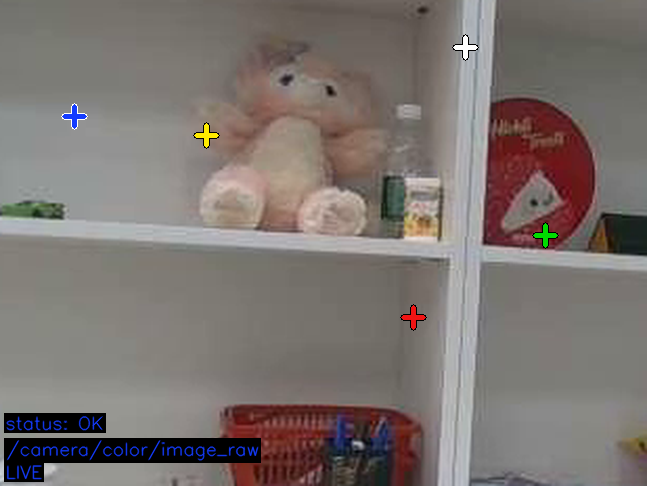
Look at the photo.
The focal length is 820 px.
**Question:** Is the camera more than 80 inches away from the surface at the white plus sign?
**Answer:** No.

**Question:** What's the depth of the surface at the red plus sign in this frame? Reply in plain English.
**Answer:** Its depth is about 44 inches.

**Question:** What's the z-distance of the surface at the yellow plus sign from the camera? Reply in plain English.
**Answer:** 42 inches, roughly.

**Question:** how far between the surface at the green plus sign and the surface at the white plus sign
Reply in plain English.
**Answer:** My estimate is 12 inches.

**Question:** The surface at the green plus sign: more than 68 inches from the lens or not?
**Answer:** No.

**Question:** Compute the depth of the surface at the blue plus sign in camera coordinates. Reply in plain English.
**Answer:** Close to 45 inches.

